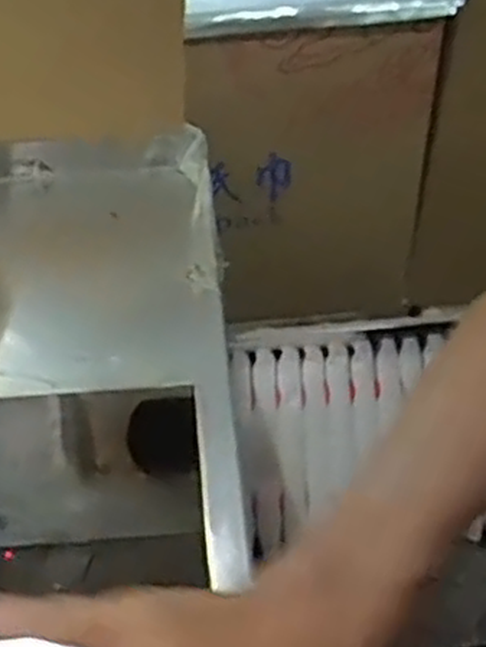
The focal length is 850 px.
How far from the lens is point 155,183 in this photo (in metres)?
0.56

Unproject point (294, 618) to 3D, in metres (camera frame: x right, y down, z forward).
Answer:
(0.019, 0.111, 0.343)

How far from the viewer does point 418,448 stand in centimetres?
39.5

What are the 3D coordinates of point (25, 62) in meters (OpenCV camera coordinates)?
(-0.133, -0.159, 0.501)

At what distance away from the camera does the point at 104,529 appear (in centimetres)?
57.6

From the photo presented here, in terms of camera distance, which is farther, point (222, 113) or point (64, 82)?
point (222, 113)

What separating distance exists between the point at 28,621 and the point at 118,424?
246 millimetres

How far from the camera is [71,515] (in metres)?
0.57

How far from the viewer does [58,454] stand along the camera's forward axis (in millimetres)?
577

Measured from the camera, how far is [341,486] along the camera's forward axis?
51.9 cm

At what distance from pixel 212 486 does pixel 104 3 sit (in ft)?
0.90

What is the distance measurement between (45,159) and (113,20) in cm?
10.9

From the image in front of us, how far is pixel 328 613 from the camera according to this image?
0.35 meters

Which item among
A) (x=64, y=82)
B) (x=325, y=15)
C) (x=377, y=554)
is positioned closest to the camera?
(x=377, y=554)

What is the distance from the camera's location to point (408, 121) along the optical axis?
2.277 feet

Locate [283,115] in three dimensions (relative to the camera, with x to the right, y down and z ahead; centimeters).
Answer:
(3.3, -16.7, 68.0)

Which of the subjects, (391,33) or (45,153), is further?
(391,33)

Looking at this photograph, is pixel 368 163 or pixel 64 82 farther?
pixel 368 163

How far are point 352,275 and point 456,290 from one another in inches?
3.95

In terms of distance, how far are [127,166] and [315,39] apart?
0.17 metres

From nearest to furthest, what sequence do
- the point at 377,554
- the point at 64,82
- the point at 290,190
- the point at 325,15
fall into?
1. the point at 377,554
2. the point at 64,82
3. the point at 325,15
4. the point at 290,190

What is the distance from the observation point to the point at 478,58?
657 mm

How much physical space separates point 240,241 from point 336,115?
0.505ft
